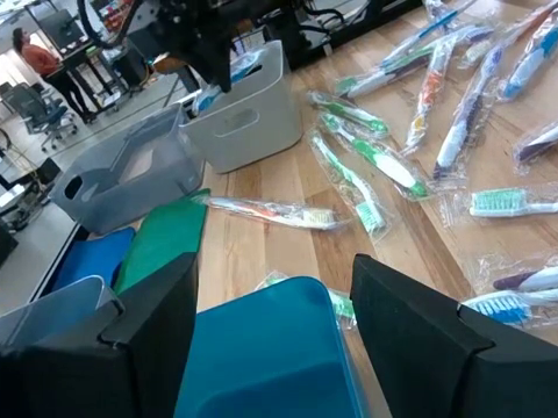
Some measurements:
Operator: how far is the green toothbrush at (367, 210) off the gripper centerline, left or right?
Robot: 9.0 cm to the right
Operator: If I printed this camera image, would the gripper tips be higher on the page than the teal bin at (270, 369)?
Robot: yes
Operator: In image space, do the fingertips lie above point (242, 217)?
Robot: no
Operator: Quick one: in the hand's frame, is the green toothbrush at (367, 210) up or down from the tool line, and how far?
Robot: 4.9 cm down
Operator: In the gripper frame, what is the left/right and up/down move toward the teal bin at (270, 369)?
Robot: 0.5 cm to the right and 11.7 cm down
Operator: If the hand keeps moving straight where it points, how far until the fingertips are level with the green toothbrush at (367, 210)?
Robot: 19.6 cm
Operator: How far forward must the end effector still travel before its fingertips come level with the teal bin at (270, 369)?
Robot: 9.0 cm
